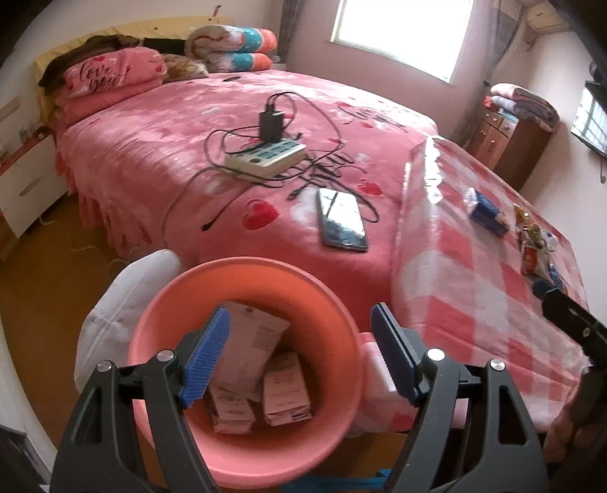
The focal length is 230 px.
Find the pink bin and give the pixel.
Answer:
(243, 459)

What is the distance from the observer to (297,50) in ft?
6.790

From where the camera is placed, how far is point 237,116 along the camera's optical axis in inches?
24.61

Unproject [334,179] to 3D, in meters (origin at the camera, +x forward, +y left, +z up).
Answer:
(0.431, -0.065, 0.132)

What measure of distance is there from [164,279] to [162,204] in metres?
0.163

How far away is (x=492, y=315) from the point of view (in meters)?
0.161

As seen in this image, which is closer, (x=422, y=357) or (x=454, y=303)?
(x=422, y=357)

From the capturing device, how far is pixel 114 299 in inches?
8.03

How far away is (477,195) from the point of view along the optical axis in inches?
9.96

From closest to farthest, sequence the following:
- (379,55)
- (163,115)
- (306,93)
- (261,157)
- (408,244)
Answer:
(408,244), (261,157), (163,115), (306,93), (379,55)

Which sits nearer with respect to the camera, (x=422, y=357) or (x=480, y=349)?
(x=422, y=357)

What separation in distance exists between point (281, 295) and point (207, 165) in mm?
292

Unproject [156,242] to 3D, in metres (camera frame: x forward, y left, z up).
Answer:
(0.389, 0.279, 0.010)

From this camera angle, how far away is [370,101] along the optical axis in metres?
1.098

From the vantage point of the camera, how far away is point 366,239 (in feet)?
1.049

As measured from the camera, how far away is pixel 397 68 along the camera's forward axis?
1.794 metres

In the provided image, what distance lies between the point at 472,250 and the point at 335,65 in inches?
110.68

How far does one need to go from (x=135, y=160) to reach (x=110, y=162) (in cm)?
11.8
